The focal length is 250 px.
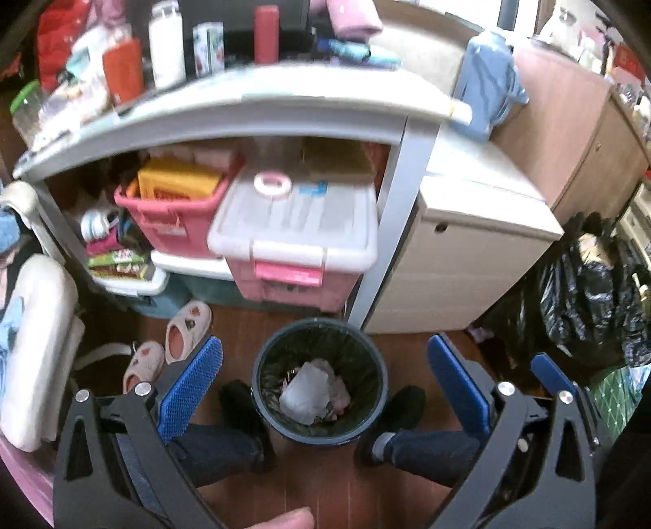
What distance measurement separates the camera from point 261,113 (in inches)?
10.39

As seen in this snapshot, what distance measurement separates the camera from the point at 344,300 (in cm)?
48.8

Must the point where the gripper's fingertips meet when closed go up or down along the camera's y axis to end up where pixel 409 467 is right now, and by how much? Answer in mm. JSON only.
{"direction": "down", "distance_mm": 374}

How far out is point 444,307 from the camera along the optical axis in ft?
2.156

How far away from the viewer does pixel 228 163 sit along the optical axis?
436 mm

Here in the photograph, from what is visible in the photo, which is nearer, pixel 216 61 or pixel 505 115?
pixel 216 61

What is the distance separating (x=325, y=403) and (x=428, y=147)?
0.636 m

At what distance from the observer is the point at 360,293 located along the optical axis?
610mm

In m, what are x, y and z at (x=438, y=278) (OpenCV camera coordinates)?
(0.259, 0.029, 0.529)

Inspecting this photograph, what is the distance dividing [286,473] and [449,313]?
68.8 cm

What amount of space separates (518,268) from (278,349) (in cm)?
62.2

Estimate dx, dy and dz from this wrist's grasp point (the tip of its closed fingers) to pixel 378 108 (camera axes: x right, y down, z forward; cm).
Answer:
(6.6, -22.4, 12.6)

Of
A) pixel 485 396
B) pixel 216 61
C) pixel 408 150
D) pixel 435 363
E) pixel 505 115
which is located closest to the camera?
pixel 485 396

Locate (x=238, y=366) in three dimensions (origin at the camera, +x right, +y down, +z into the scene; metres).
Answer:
(-0.276, 0.326, 0.728)

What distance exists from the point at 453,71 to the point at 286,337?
0.910 meters

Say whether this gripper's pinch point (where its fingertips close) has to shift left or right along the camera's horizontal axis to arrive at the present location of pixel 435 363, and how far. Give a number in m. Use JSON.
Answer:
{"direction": "right", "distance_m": 0.050}

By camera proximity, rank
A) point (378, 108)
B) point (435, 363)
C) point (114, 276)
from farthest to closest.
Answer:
point (114, 276) > point (378, 108) > point (435, 363)

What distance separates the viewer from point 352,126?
0.290 metres

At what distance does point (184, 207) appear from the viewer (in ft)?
1.276

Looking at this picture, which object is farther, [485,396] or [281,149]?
[281,149]

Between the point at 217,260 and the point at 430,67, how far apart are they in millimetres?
835

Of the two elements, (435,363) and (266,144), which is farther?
(266,144)

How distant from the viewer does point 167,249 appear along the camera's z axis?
0.536 m

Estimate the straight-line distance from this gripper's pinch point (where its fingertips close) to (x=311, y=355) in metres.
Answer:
0.551

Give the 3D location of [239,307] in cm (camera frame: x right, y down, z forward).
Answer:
(-30.2, 14.8, 85.1)

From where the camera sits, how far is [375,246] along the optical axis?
0.373 m

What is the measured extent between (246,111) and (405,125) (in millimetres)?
206
